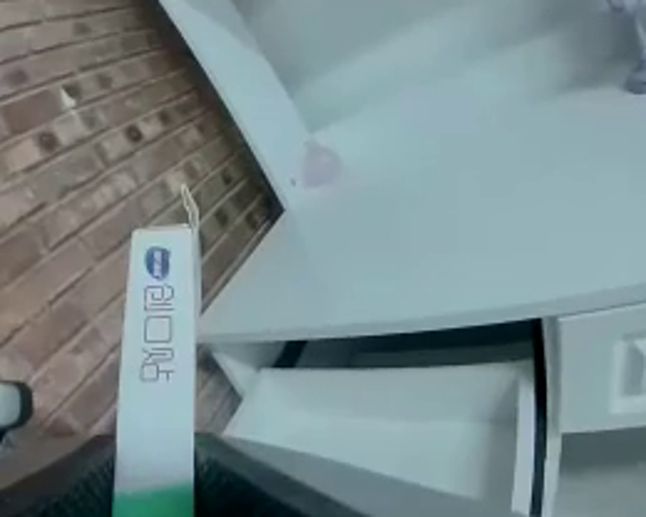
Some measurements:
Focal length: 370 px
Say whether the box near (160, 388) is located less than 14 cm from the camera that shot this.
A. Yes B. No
A
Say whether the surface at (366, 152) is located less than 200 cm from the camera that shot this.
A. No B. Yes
B
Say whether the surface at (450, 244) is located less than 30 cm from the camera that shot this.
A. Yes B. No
B
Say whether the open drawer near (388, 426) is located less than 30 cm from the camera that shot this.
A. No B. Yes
A
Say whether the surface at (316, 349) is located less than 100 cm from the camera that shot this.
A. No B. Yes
B
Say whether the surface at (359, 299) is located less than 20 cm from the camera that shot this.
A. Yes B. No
B
